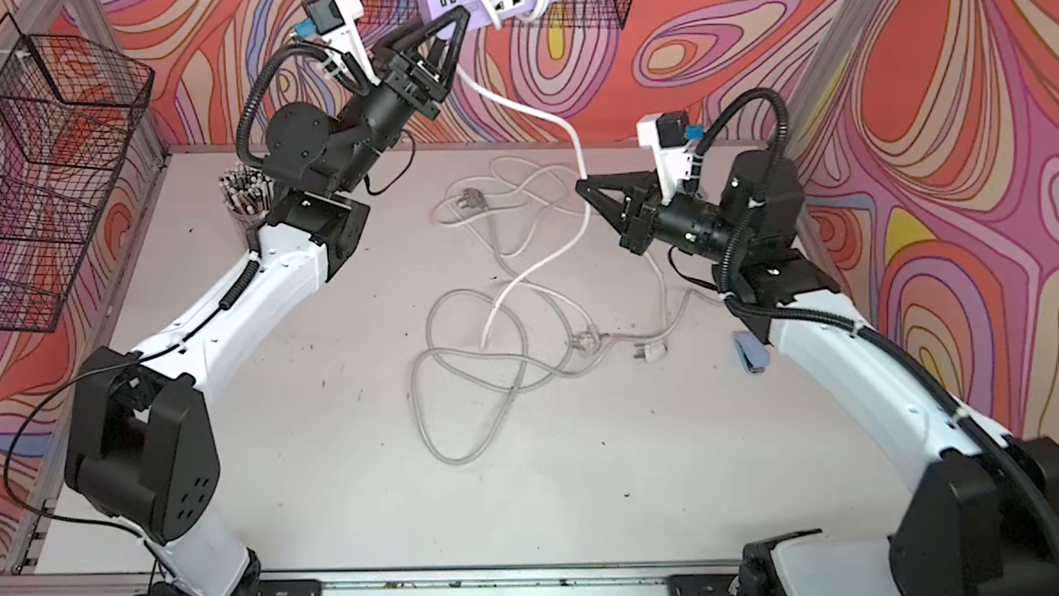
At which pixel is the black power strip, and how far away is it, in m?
(515, 306), 1.012 m
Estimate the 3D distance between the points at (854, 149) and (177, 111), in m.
1.164
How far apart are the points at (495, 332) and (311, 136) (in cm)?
53.5
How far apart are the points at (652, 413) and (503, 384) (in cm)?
20.8
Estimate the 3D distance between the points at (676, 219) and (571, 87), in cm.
54.3
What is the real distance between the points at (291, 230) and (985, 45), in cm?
85.0
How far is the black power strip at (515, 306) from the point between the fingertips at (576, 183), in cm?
31.3
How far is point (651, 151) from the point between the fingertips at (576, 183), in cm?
10.9
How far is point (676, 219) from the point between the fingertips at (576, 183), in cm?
12.3
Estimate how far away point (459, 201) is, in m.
1.131
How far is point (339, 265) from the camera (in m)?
0.628
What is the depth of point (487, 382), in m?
0.928
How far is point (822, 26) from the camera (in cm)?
107.7
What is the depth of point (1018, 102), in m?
0.750
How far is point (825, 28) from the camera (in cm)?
107.8
